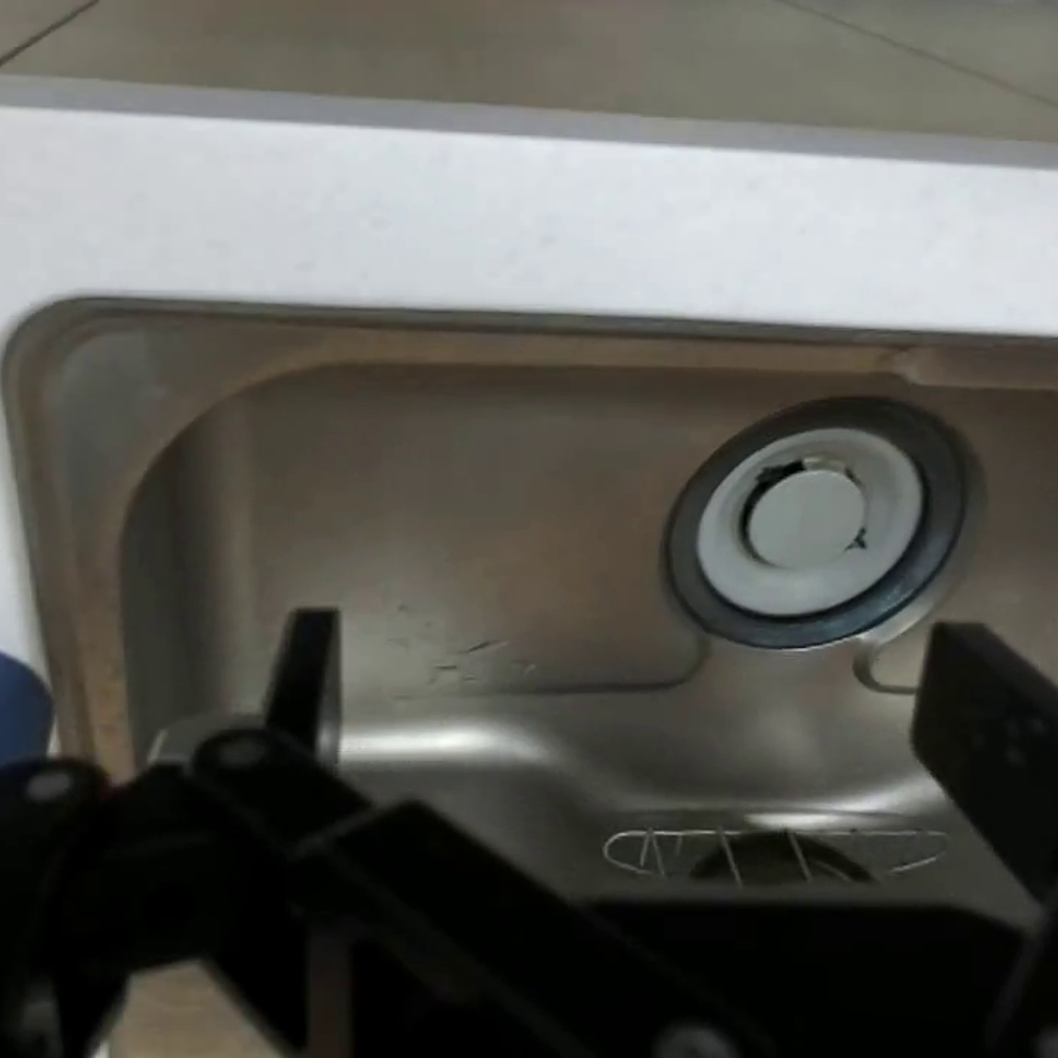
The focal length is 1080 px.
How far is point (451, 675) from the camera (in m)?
0.70
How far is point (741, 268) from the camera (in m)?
0.35
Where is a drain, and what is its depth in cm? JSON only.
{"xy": [817, 519], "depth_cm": 69.6}
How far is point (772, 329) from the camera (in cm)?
36.7
